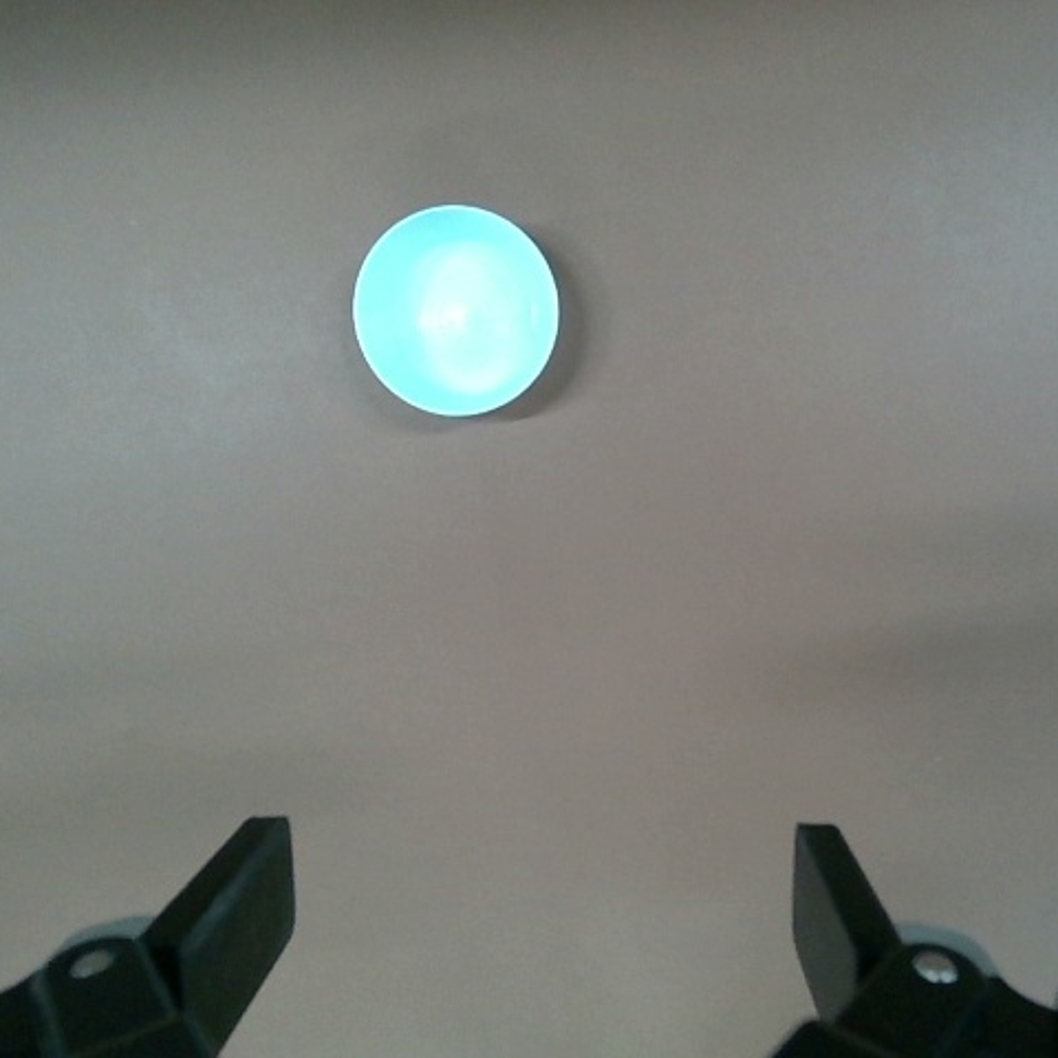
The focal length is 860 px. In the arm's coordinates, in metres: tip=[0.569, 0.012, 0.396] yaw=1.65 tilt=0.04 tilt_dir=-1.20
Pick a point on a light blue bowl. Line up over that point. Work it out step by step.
Light blue bowl: pixel (452, 309)
Where the gripper would land: (607, 545)
Error right in the picture ≈ -0.093 m
Error up in the picture ≈ 0.151 m
Picture right, in the arm's axes = (cos(yaw), sin(yaw)) = (cos(1.65), sin(1.65)) = (-0.079, 0.997)
Picture up, in the arm's axes = (-sin(yaw), cos(yaw)) = (-0.997, -0.079)
Move = error right × picture right + error up × picture up = -0.093 × (-0.079, 0.997) + 0.151 × (-0.997, -0.079) = (-0.143, -0.105) m
Goal = tip + move = (0.569, 0.012) + (-0.143, -0.105) = (0.426, -0.093) m
Length of the move = √((-0.143)² + (-0.105)²) = 0.177 m
Already lined up (within 0.02 m)? 0.177 ≥ 0.02, so no
